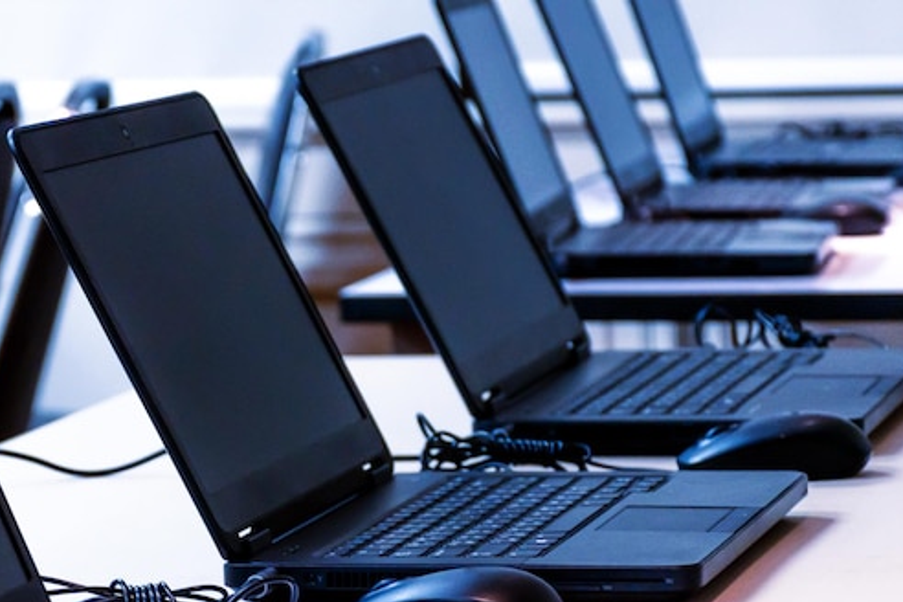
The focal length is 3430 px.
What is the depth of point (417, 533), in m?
1.789
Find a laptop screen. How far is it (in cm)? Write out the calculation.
Location: (206, 318)
Edges: (92, 116), (309, 498)
Size in the image = sqrt((309 - 92)**2 + (498 - 116)**2) = 439 px
Physical size ~ 23.5 cm
Depth = focal length * physical size / size in the image = 3430 * 23.5 / 439 = 183.6 cm
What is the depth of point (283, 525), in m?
1.809
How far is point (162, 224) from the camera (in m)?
1.837
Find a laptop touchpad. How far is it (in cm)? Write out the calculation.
Location: (667, 518)
Edges: (599, 527), (729, 512)
Size in the image = sqrt((729 - 599)**2 + (527 - 512)**2) = 131 px
Physical size ~ 6.8 cm
Depth = focal length * physical size / size in the image = 3430 * 6.8 / 131 = 178.0 cm
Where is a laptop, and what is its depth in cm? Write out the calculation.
Location: (305, 397)
Edges: (13, 138), (674, 601)
Size in the image = sqrt((674 - 13)**2 + (601 - 138)**2) = 807 px
Physical size ~ 42.7 cm
Depth = focal length * physical size / size in the image = 3430 * 42.7 / 807 = 181.5 cm
